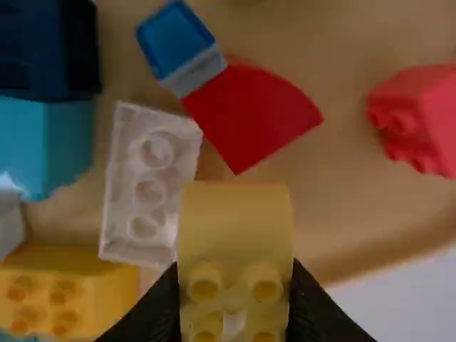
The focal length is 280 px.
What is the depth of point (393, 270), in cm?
13.3
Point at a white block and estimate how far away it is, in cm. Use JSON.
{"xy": [151, 182], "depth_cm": 9.9}
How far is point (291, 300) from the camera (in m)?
0.077
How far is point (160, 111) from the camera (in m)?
0.092
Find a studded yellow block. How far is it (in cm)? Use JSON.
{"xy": [68, 292], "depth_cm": 10.7}
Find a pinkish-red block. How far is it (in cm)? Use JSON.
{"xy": [420, 121], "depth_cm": 8.3}
